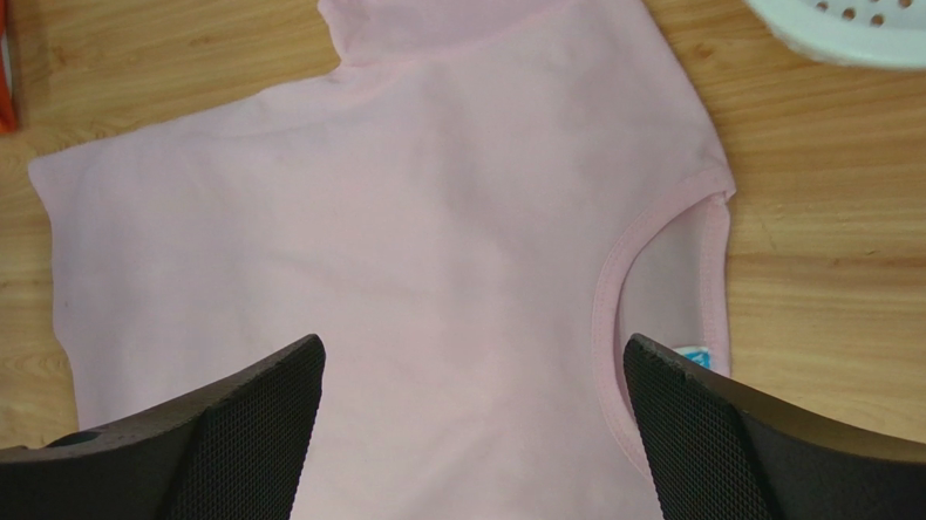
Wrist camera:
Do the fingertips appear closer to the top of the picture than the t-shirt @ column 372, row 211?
no
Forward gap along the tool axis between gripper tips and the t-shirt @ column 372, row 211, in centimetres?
17.7 centimetres
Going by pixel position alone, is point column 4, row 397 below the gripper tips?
yes
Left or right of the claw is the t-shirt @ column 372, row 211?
left
